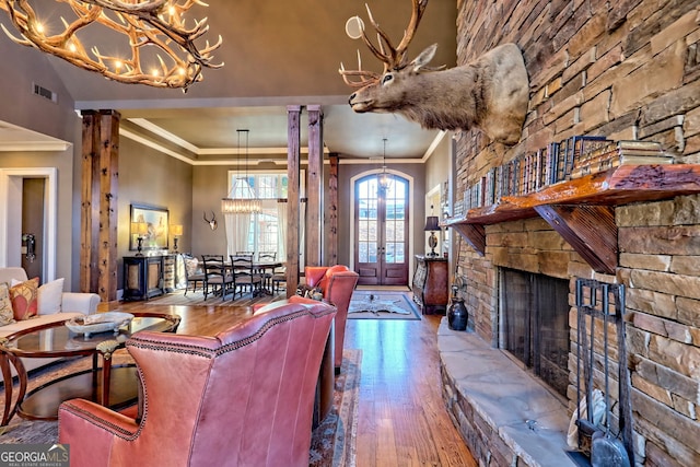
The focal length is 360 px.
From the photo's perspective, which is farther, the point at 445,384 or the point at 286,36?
the point at 286,36

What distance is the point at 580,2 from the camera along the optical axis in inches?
64.4

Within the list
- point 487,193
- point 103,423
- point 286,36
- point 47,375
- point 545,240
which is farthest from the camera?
point 286,36

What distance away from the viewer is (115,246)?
19.4 feet

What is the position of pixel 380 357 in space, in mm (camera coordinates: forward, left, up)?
(3740, -311, -1277)

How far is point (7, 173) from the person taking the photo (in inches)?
242

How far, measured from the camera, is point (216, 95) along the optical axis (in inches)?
219

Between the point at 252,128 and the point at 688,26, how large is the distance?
7.03 metres

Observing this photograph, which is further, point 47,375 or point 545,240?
point 47,375

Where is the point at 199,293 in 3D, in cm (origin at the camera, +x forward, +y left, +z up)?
(771, 321, -128)

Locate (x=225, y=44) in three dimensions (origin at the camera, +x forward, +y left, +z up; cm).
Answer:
(495, 170, 259)

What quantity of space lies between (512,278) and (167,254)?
739 cm

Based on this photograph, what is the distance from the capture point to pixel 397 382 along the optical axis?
3.09 metres

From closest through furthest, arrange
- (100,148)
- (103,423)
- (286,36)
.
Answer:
(103,423), (286,36), (100,148)

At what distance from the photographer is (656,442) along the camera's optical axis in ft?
3.93

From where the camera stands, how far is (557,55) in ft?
5.99

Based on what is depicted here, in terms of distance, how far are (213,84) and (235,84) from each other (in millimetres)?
328

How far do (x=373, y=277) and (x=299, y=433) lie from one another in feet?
26.5

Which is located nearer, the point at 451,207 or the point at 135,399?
the point at 135,399

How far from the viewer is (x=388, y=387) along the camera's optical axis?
9.78ft

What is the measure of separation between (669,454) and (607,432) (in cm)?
17

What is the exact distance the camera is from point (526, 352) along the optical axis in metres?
2.38

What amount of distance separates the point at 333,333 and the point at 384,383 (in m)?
0.74
